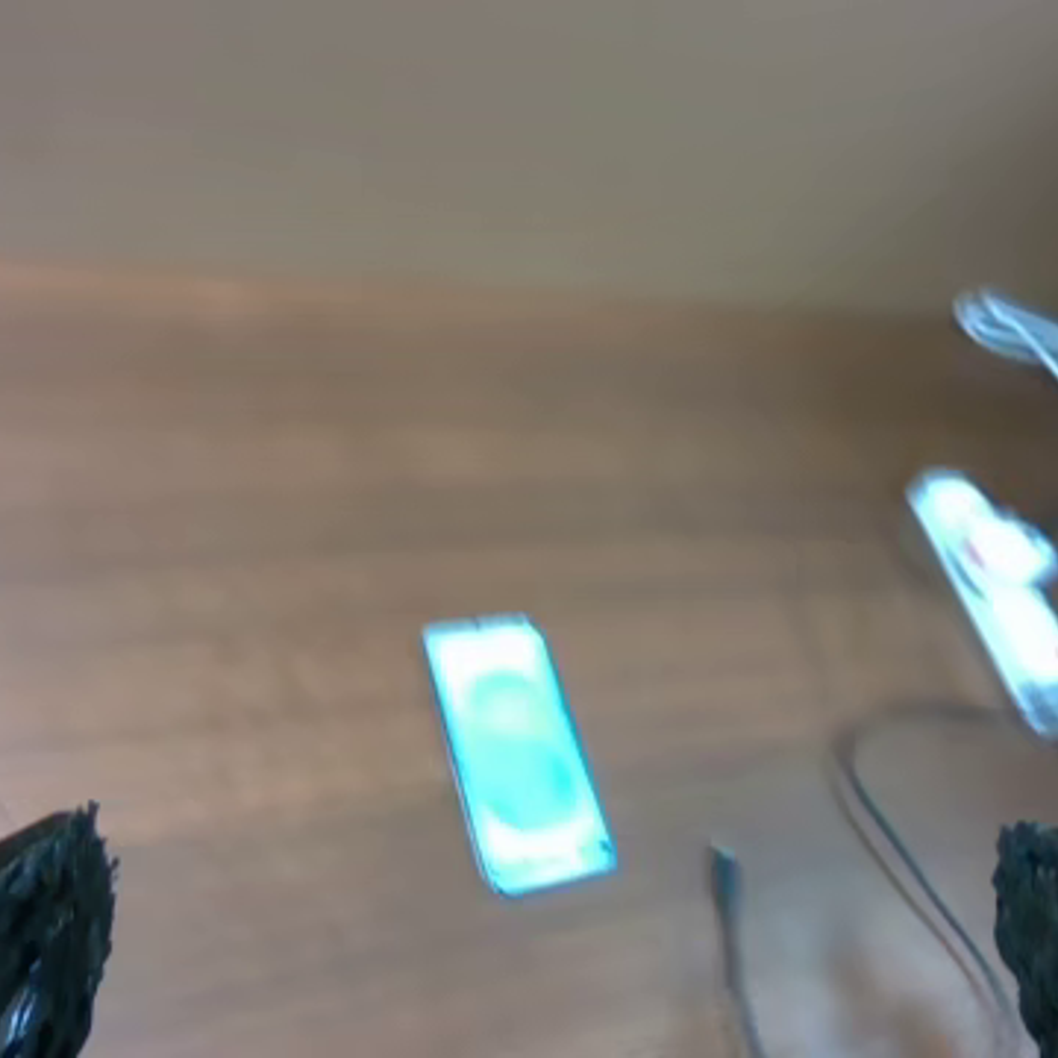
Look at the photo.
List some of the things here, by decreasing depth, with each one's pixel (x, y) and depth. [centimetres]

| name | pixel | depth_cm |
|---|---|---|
| black cable | [724, 874] | 52.2 |
| light blue smartphone | [530, 803] | 50.3 |

